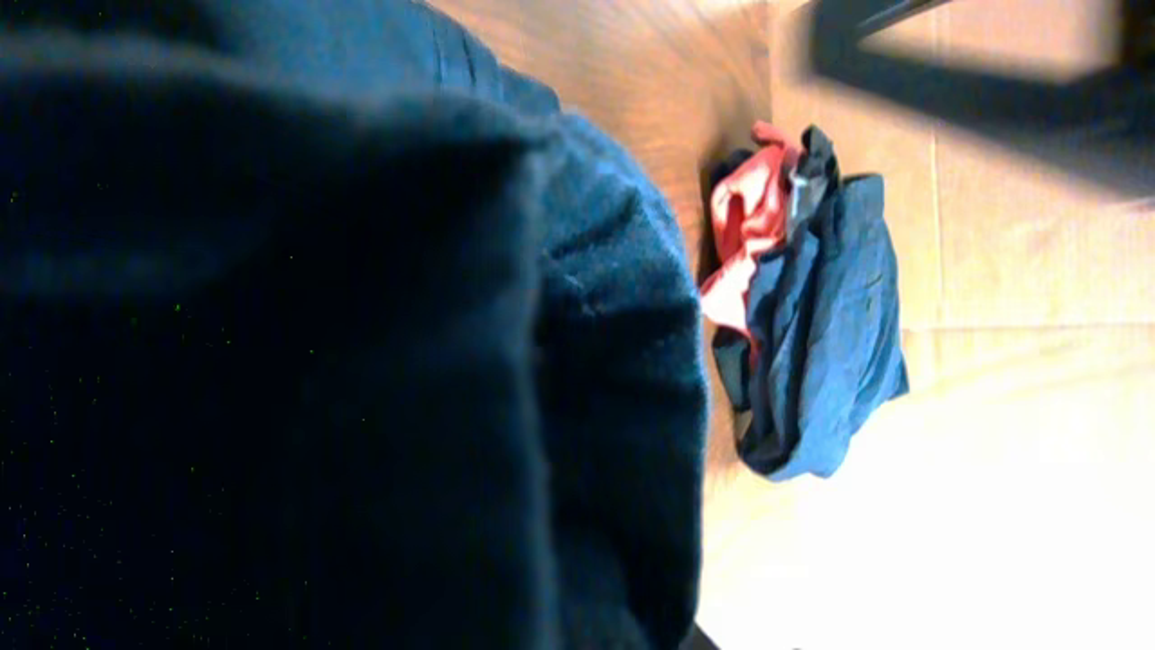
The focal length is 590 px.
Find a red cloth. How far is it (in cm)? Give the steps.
Pixel: (751, 192)
Edges: (714, 222), (783, 234)
Size in the image = sqrt((783 - 714)^2 + (234 - 222)^2) = 70 px
Actual size: about 5.8 cm
Depth = focal length * actual size / size in the image = 590 * 5.8 / 70 = 48.9 cm
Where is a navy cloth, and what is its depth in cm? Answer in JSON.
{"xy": [827, 372], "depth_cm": 48.4}
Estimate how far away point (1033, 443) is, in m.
0.602
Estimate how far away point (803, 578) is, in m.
0.728
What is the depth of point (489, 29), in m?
0.281
